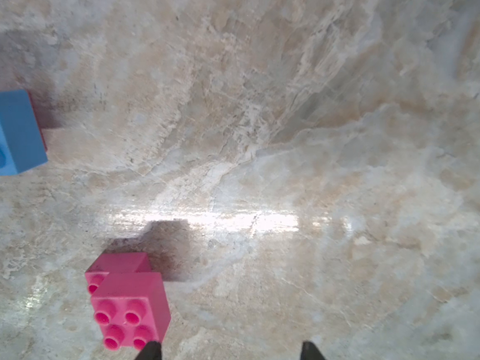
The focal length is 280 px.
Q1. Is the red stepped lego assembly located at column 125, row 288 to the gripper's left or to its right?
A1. left

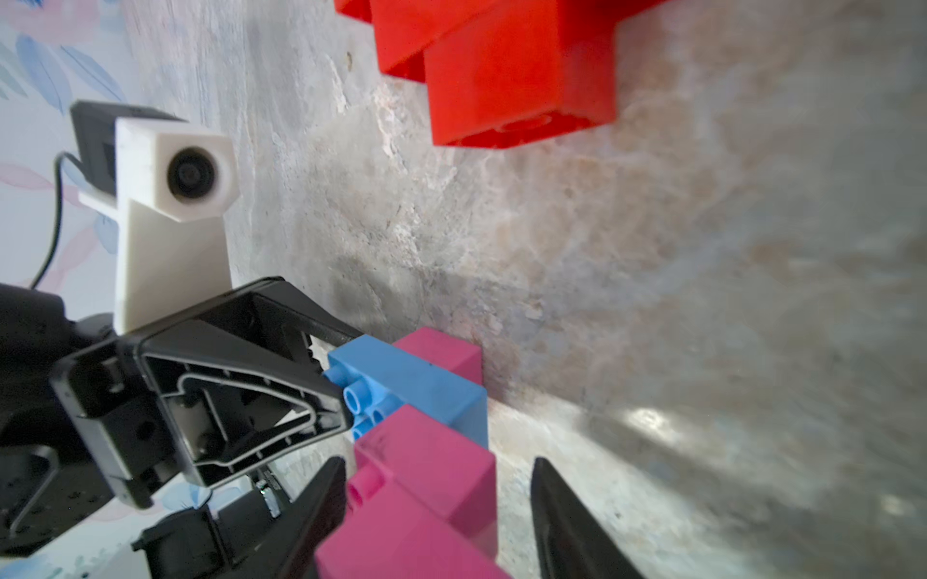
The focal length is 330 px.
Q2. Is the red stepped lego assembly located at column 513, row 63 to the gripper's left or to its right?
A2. right

